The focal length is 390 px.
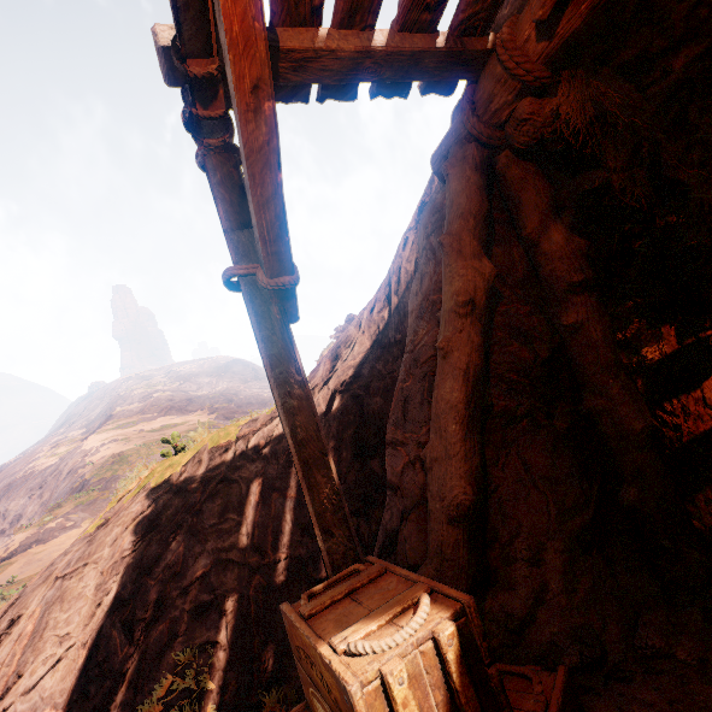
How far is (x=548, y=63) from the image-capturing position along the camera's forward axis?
269 cm

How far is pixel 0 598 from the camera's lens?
1560 centimetres

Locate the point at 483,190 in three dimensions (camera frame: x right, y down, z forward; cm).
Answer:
(112, -142, 335)

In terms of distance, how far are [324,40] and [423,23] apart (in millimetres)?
749

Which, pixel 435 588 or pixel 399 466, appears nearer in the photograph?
pixel 435 588

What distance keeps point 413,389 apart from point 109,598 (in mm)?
3803

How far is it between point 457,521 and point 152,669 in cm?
307

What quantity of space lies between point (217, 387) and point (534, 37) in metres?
73.3

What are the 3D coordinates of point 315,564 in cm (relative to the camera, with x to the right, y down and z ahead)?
(-41, 211, 386)

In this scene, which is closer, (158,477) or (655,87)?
(655,87)

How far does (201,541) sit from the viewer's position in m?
4.23

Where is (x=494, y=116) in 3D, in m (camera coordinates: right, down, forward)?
(1.13, -1.94, 3.15)

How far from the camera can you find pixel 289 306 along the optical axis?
2769 millimetres

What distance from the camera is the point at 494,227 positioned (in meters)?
3.85

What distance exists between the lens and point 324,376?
6141 millimetres

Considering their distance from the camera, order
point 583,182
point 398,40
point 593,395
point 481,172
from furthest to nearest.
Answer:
point 583,182
point 481,172
point 593,395
point 398,40

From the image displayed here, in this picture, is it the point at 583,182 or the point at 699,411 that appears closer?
the point at 583,182

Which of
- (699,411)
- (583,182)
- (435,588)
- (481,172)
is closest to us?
(435,588)

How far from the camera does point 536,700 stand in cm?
179

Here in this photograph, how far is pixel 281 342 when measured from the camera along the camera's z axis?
269cm

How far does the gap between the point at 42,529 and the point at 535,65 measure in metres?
36.5

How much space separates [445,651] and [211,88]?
3.18 meters

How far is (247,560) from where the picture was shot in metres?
3.96
